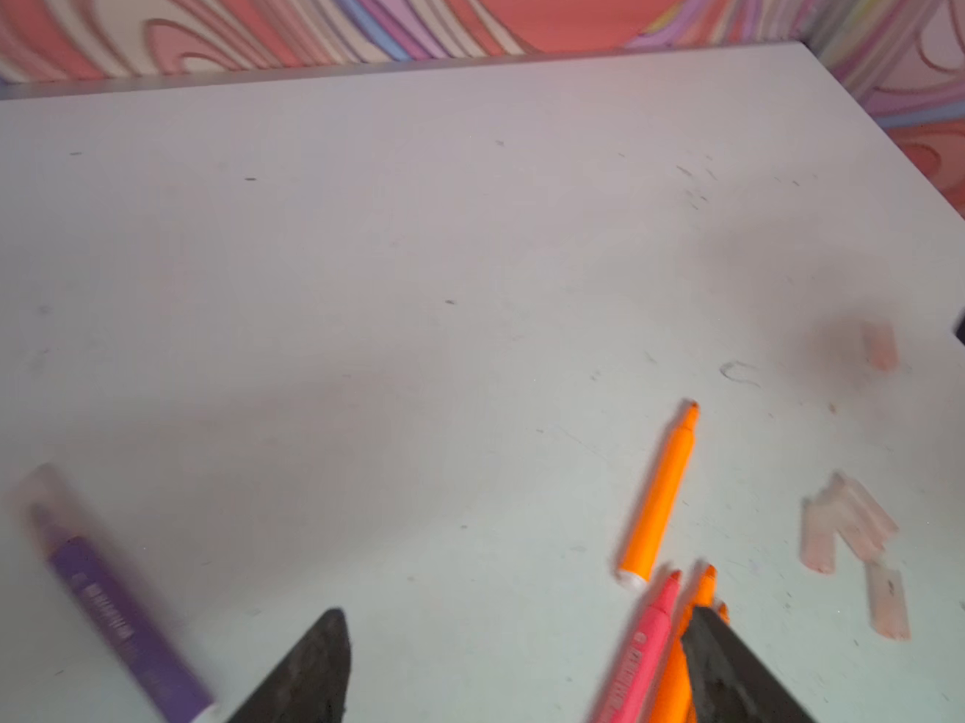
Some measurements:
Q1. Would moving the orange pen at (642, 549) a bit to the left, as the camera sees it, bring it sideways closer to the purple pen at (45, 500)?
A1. yes

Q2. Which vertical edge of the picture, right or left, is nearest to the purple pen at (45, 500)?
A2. left

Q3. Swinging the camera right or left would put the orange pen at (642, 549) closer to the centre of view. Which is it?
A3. right

